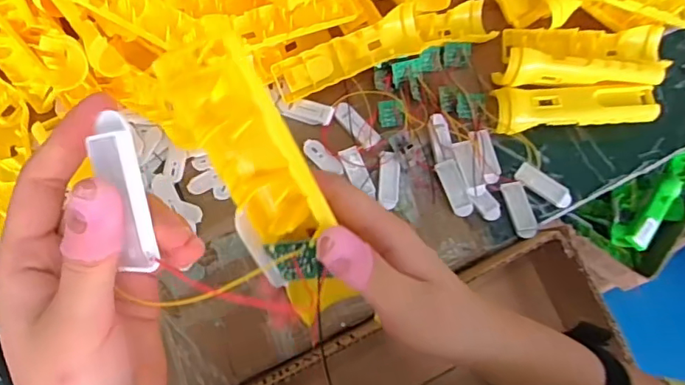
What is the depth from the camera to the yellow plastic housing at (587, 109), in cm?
53.8
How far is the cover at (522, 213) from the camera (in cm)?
51.5
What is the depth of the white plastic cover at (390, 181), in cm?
51.9
